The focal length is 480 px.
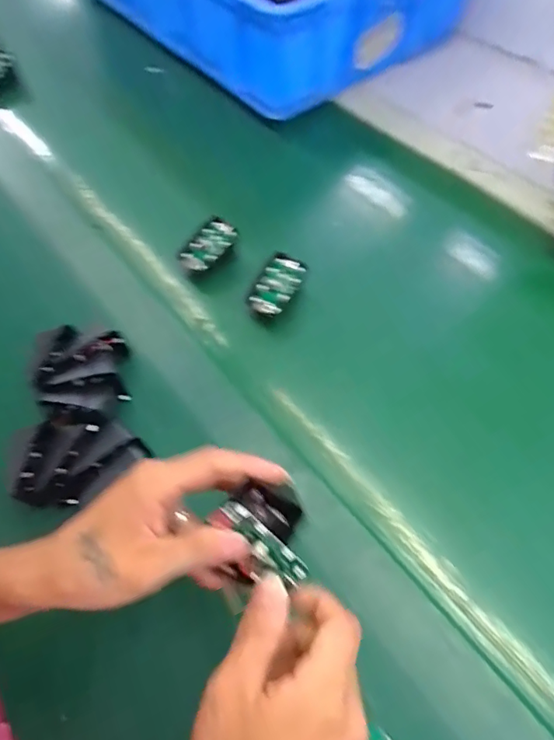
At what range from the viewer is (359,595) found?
0.393m

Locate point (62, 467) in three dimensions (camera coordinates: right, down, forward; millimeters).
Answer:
(-188, 85, 418)

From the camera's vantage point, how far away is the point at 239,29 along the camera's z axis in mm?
716

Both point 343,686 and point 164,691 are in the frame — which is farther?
point 164,691

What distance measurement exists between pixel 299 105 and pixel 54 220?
628 millimetres

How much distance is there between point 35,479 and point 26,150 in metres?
0.760

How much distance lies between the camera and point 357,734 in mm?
240

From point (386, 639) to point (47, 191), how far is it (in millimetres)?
1015

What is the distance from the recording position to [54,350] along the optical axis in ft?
1.577

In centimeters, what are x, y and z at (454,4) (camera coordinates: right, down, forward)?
(26.9, -55.7, 73.2)

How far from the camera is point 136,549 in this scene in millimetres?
264

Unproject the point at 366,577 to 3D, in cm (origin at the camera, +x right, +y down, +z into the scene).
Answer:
(7.1, 16.6, 39.8)

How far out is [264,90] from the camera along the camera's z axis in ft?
2.434

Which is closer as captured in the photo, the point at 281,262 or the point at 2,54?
the point at 281,262

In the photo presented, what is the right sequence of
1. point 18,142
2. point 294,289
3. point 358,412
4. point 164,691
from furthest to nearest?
point 18,142, point 358,412, point 294,289, point 164,691

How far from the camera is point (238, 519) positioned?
290 mm

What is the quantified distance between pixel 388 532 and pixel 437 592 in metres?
0.055

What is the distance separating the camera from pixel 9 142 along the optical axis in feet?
2.815

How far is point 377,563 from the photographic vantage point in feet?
1.316

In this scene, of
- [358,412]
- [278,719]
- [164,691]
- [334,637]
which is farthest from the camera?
[358,412]

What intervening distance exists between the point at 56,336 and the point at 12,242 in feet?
2.114

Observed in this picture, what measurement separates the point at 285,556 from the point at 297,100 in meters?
0.673

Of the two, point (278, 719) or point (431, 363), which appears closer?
point (278, 719)
